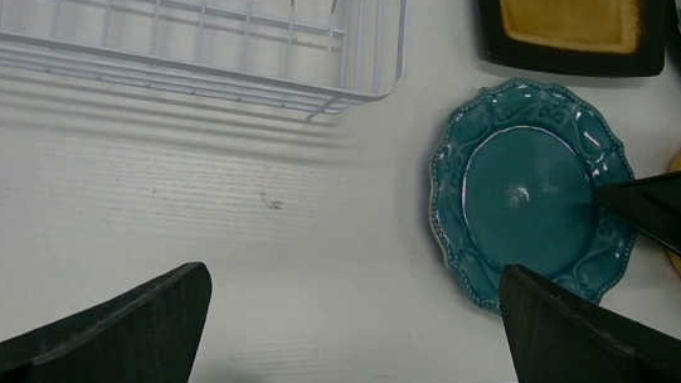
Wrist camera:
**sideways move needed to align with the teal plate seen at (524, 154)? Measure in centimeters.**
Right by 13.4 cm

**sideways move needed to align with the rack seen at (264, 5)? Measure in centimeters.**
Left by 7.8 cm

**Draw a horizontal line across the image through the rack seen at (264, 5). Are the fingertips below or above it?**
Below

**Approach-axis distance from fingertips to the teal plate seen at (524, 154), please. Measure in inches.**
Approx. 8.9 in

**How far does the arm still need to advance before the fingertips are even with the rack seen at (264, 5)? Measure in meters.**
Approx. 0.278 m

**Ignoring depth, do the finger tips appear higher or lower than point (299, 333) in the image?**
Higher

